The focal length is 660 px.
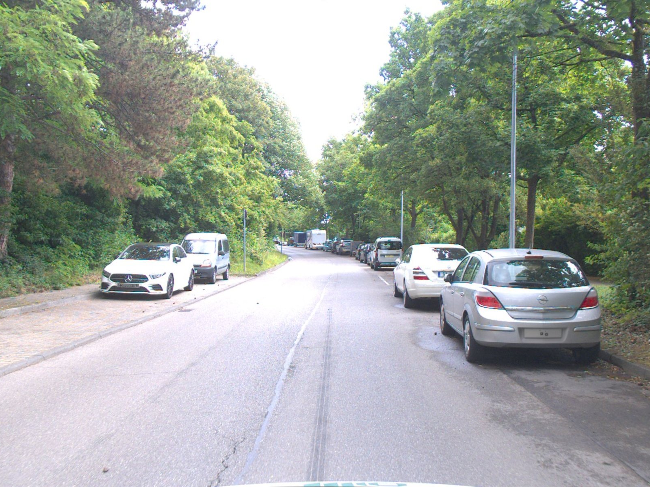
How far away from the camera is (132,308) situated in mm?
14864

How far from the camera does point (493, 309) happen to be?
27.4 ft

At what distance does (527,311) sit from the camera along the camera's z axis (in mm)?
8279

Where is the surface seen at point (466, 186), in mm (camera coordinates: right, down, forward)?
(5516, -2129, 25491)

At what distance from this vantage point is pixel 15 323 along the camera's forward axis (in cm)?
1162

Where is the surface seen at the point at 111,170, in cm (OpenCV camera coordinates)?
(-683, -222, 2095)

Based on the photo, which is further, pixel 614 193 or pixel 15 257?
pixel 15 257

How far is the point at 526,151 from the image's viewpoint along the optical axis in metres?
18.8

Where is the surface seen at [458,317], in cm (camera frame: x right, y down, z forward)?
(200, 105, 988)

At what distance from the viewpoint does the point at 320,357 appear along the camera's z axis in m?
8.74

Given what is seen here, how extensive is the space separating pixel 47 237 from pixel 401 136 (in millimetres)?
16649

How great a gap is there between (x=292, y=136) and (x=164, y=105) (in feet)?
160

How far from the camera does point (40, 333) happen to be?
10618 mm

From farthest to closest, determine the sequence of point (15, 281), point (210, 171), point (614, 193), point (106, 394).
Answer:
point (210, 171) > point (15, 281) > point (614, 193) > point (106, 394)

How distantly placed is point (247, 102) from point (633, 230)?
178ft

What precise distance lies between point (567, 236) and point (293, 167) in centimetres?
3717

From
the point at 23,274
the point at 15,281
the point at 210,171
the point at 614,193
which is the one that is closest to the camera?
the point at 614,193

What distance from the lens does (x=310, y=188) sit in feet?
214

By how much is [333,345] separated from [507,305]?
108 inches

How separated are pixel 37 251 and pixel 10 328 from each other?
10.1 meters

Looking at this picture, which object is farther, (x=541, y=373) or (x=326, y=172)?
(x=326, y=172)

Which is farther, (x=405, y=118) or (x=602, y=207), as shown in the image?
(x=405, y=118)

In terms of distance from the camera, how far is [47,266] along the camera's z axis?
20.3m
